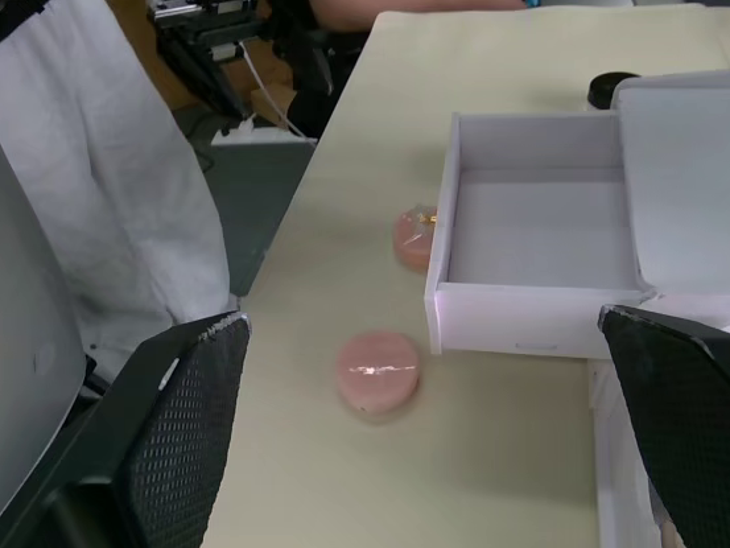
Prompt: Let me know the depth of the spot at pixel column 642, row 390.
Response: Around 8.8 centimeters.

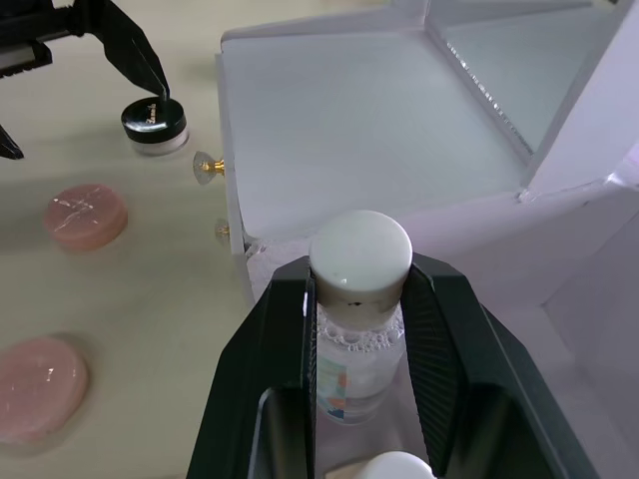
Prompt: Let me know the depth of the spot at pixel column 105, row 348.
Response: Around 23.6 centimeters.

